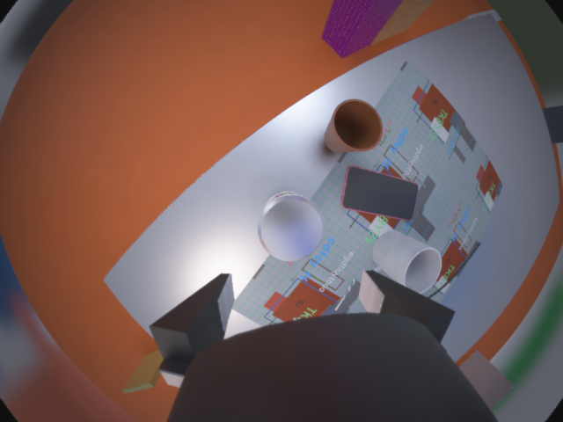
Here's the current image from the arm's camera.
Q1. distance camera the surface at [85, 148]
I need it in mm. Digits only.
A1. 1134

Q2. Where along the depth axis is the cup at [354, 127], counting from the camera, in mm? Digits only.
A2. 290

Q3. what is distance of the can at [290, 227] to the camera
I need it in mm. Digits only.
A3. 221

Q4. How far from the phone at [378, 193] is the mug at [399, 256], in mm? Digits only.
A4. 110

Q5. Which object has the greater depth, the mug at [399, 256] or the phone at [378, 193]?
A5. phone

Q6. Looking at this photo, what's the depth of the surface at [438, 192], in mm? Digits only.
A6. 330

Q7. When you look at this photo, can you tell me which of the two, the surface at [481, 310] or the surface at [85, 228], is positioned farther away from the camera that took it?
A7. surface at [85, 228]

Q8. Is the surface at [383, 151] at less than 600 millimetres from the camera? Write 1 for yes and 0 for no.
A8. 1

